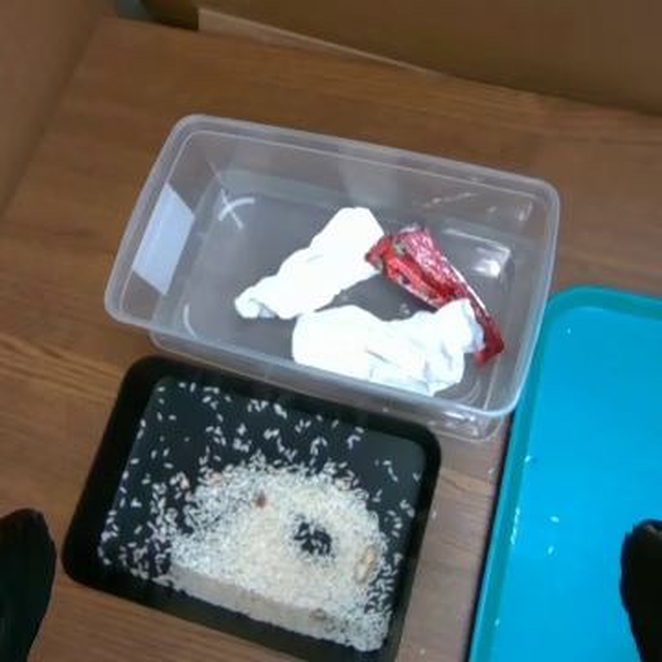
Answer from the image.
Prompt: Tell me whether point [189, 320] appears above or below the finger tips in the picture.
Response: Point [189, 320] appears above the finger tips in the picture.

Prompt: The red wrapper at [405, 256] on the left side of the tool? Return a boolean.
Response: false

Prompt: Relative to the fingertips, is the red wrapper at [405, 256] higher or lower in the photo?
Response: The red wrapper at [405, 256] is higher in the photo.

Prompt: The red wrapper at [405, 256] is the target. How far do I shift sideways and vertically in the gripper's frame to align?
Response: The gripper should go 5.4 centimetres right and 9.5 centimetres down.

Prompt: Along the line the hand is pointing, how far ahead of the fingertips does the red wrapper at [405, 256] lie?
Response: 41.5 centimetres along the approach axis.

